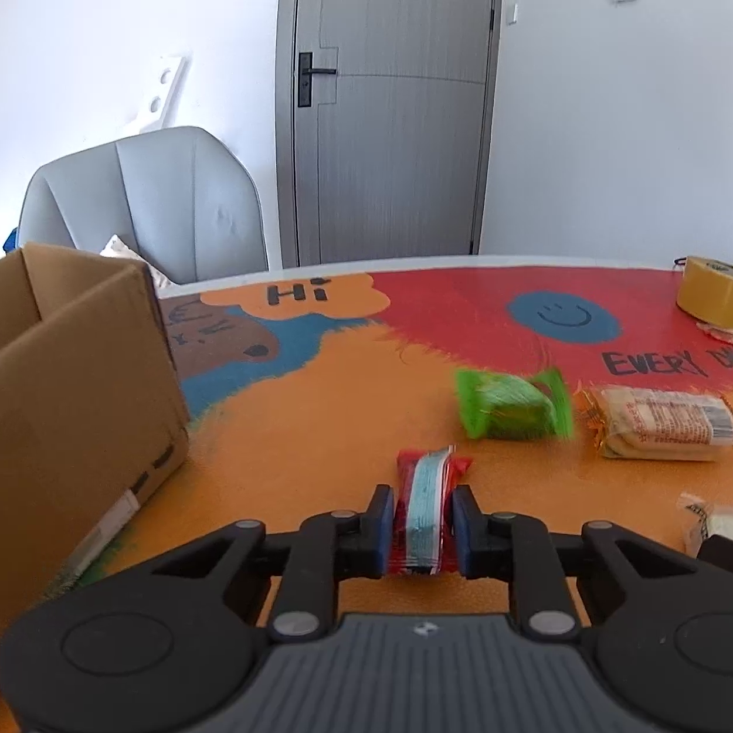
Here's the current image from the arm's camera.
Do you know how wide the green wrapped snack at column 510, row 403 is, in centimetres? approx. 3.2 cm
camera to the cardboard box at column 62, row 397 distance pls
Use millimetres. approx. 103 mm
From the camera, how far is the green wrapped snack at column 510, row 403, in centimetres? approx. 19.1 cm
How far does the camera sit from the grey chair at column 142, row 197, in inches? approx. 23.2 in
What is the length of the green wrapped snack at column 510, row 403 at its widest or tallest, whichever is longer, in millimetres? approx. 54 mm
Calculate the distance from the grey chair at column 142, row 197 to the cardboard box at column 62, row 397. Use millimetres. approx. 703 mm
